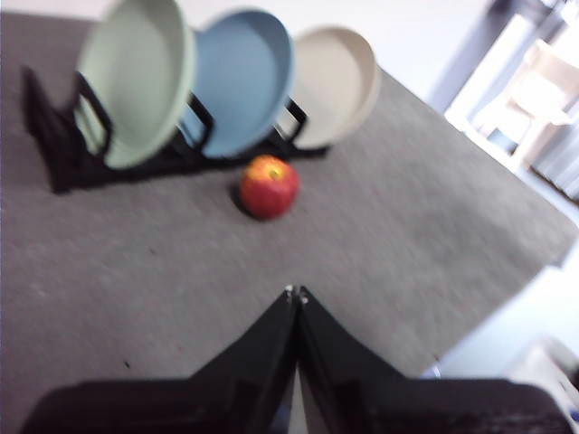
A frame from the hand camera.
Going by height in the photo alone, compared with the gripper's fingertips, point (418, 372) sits lower.
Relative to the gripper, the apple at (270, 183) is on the left.
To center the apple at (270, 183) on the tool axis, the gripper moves 3.0 centimeters left and 5.6 centimeters down.
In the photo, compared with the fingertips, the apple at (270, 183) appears higher.
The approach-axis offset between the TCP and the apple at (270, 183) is 34.2 centimeters.
